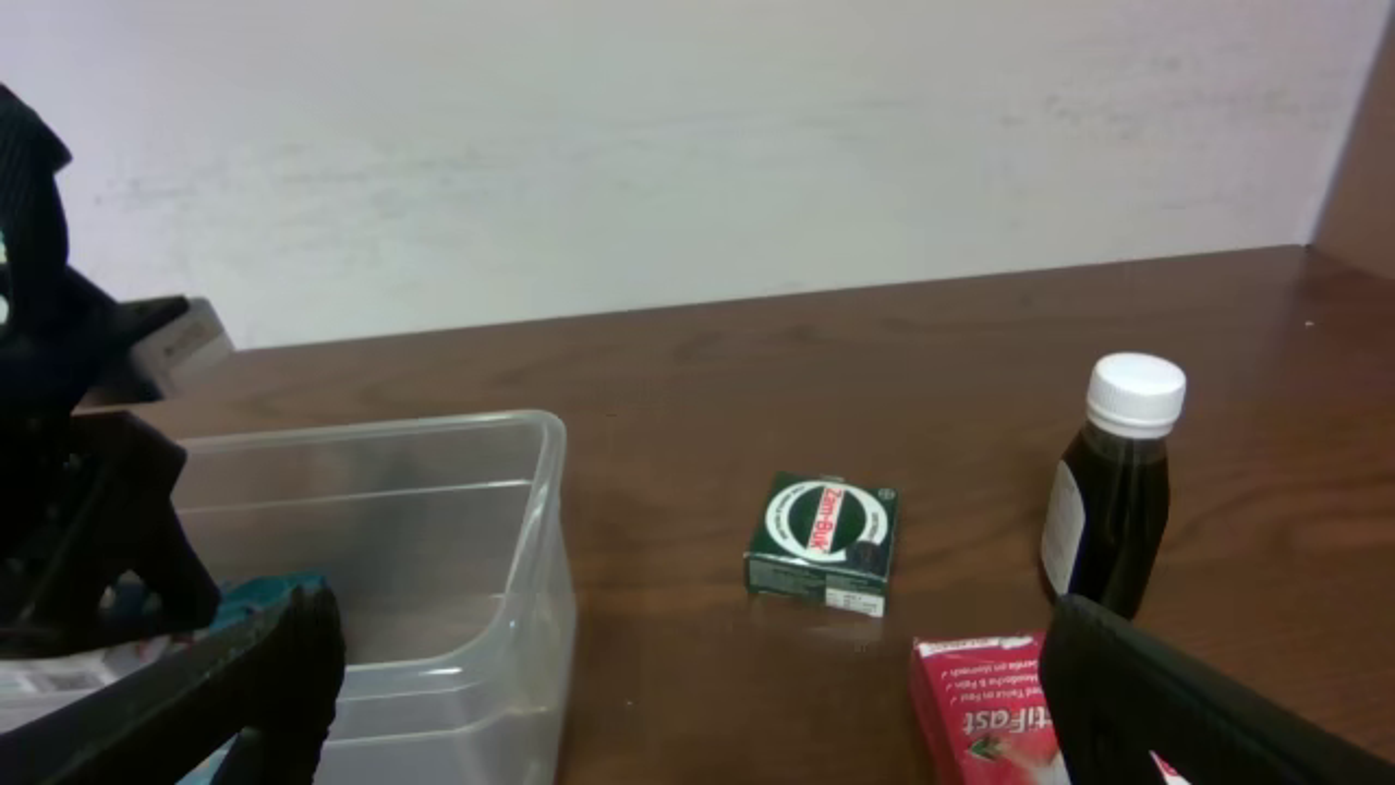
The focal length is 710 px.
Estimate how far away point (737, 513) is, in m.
0.373
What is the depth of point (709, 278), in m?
0.601
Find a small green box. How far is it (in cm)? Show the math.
Pixel: (820, 548)
Edges: (757, 528), (892, 554)
Size in the image = √((892 - 757)² + (554 - 528)²) = 137 px
True size ≈ 6.0 cm
Distance = focal length · true size / size in the image = 710 · 6.0 / 137 = 31.1 cm
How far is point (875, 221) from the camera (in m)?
0.582
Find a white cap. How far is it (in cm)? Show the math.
Pixel: (1136, 393)
Edges: (1136, 354), (1136, 437)
Size in the image = 437 - 354 = 83 px
True size ≈ 3.1 cm
Distance = focal length · true size / size in the image = 710 · 3.1 / 83 = 26.5 cm
